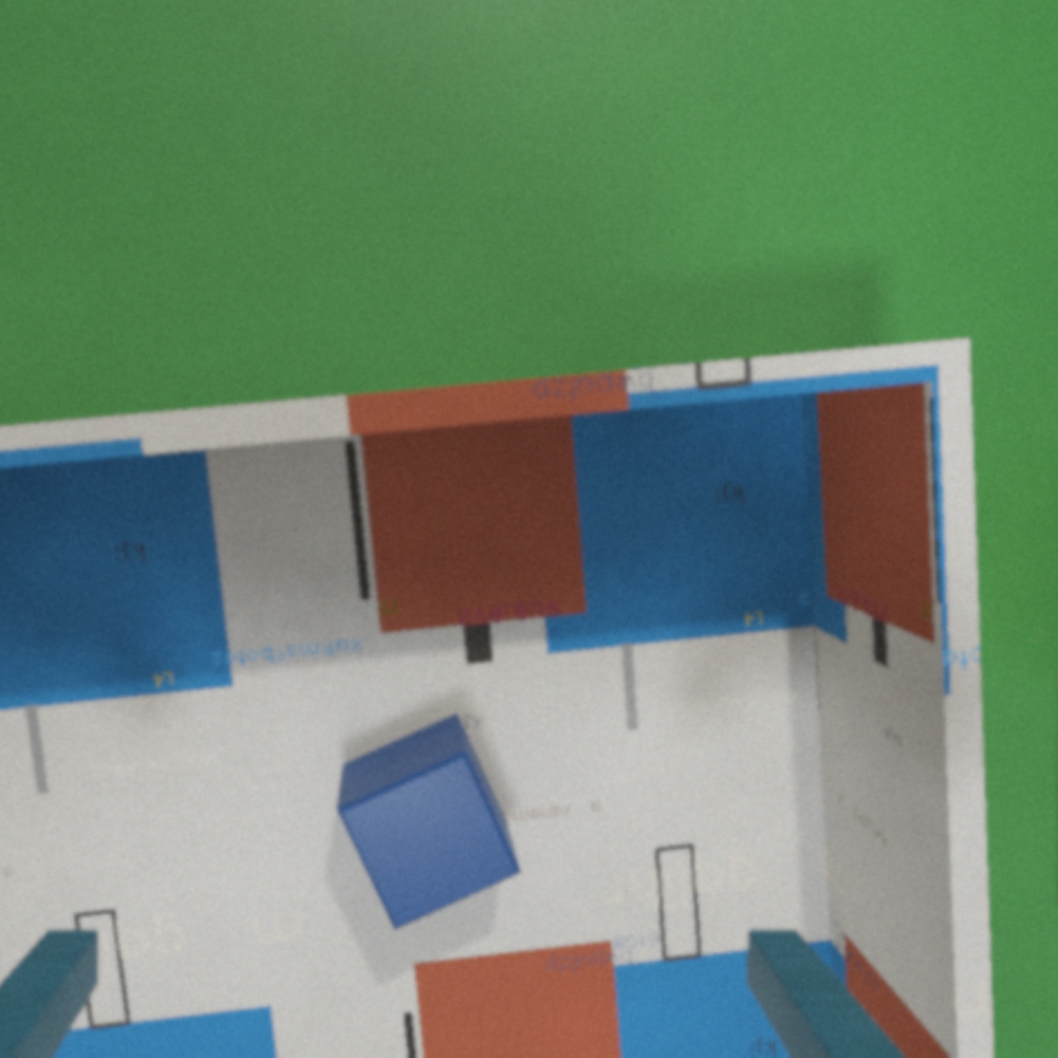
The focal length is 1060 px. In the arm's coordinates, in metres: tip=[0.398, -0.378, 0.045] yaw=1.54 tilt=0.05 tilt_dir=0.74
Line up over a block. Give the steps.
Block: pixel (427, 821)
Where the gripper would land: (416, 819)
Error right in the picture ~ 0.002 m
Error up in the picture ~ -0.001 m
Picture right, in the arm's axes = (cos(yaw), sin(yaw)) = (cos(1.54), sin(1.54)) = (0.031, 1.000)
Picture up, in the arm's axes = (-sin(yaw), cos(yaw)) = (-1.000, 0.031)
Move = error right * picture right + error up * picture up = 0.002 * (0.031, 1.000) + (-0.001) * (-1.000, 0.031) = (0.001, 0.002) m
Goal = tip + move = (0.398, -0.378) + (0.001, 0.002) = (0.399, -0.376) m
Length of the move = sqrt(0.001**2 + 0.002**2) = 0.002 m
Lined up before the move (within 0.02 m)? 0.002 < 0.02, so yes
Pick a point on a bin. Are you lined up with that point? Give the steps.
Bin: pixel (321, 610)
Where the gripper would land: (416, 819)
Error right in the picture ~ -0.022 m
Error up in the picture ~ 0.038 m
Picture right, in the arm's axes = (cos(yaw), sin(yaw)) = (cos(1.54), sin(1.54)) = (0.031, 1.000)
Picture up, in the arm's axes = (-sin(yaw), cos(yaw)) = (-1.000, 0.031)
Move = error right * picture right + error up * picture up = -0.022 * (0.031, 1.000) + 0.038 * (-1.000, 0.031) = (-0.039, -0.021) m
Goal = tip + move = (0.398, -0.378) + (-0.039, -0.021) = (0.359, -0.399) m
Length of the move = sqrt((-0.039)**2 + (-0.021)**2) = 0.044 m
Lined up (within 0.02 m)? 0.044 >= 0.02, so no
